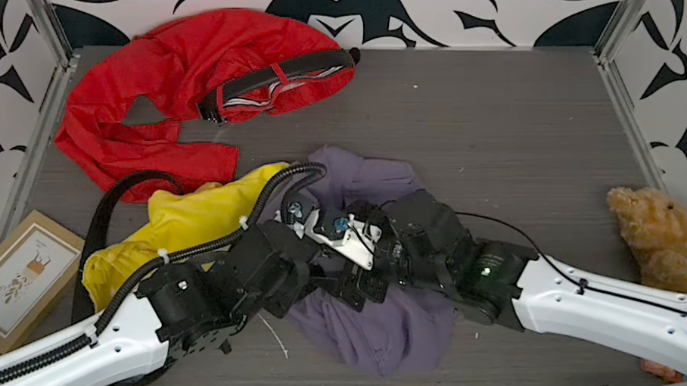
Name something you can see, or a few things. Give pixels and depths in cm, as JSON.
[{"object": "purple trousers", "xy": [407, 328], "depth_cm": 79.1}, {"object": "framed picture", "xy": [13, 285], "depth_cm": 89.5}, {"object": "brown teddy bear", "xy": [663, 235], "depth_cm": 87.7}, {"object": "black belt in red trousers", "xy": [211, 107], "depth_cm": 103.1}]
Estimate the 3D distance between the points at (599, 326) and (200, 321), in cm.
36.1
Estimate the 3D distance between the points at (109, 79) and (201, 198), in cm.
32.0
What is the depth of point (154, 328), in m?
0.513
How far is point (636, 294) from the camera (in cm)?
50.9
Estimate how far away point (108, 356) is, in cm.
48.8
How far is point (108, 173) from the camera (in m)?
1.008
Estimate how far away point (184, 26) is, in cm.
115.8
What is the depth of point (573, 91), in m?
1.185
